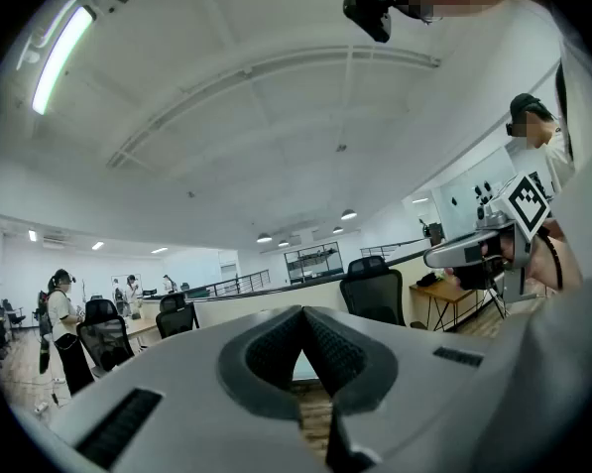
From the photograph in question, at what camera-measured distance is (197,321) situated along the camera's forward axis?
1523 mm

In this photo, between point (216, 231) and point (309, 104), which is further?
point (216, 231)

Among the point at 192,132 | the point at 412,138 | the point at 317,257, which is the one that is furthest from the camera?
the point at 317,257

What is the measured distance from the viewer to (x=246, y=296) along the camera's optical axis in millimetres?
1483

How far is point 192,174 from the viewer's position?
9.509 ft

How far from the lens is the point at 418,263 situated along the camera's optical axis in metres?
1.271

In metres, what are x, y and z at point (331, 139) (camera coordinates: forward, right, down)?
(2.774, 0.748, -2.056)

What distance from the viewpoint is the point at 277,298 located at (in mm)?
1438

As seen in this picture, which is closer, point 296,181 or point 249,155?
point 249,155

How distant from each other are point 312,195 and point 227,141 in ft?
10.464

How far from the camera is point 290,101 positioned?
191.4cm

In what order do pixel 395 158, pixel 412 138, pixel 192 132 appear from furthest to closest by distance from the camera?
pixel 395 158, pixel 412 138, pixel 192 132

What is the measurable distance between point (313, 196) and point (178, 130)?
4.150 m

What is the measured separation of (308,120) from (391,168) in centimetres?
272.7

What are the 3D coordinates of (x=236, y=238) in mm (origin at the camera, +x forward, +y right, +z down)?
(5555, -2293, 81)

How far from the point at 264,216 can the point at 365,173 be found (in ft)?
13.112

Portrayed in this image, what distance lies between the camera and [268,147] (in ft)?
9.103

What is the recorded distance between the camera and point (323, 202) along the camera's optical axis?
18.033 feet

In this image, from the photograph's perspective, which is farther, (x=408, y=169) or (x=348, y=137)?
(x=408, y=169)

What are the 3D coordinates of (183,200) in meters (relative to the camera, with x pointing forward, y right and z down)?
(3.235, -2.839, -0.892)

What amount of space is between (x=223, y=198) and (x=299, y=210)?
9.522ft

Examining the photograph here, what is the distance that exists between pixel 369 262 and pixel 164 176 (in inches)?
165.02

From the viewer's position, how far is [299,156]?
10.354 ft
